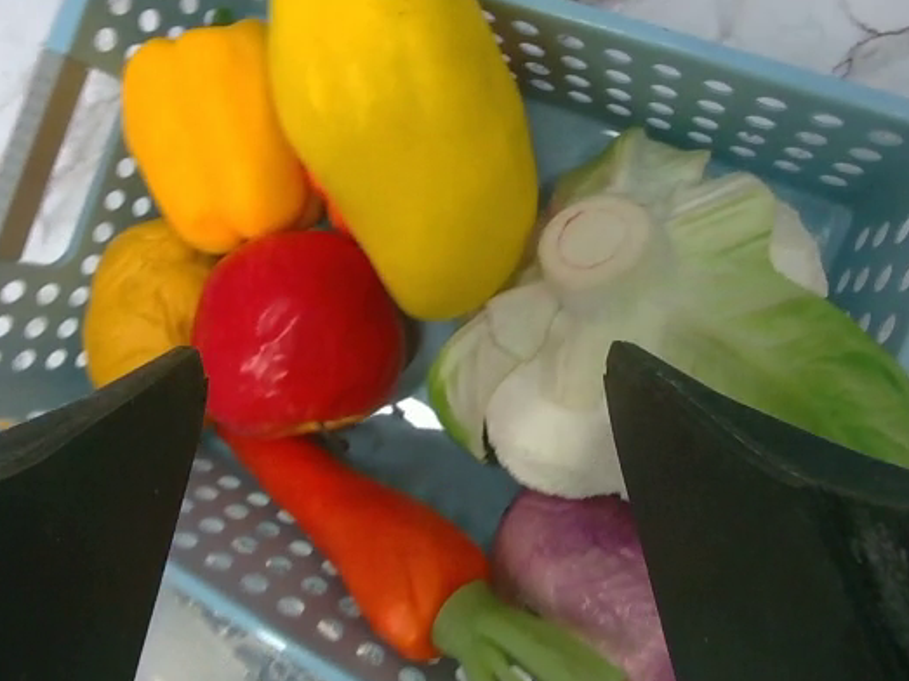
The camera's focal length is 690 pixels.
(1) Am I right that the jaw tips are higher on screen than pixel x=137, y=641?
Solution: yes
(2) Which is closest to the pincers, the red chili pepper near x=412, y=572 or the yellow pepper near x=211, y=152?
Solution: red chili pepper
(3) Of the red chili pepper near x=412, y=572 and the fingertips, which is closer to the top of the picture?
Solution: the fingertips
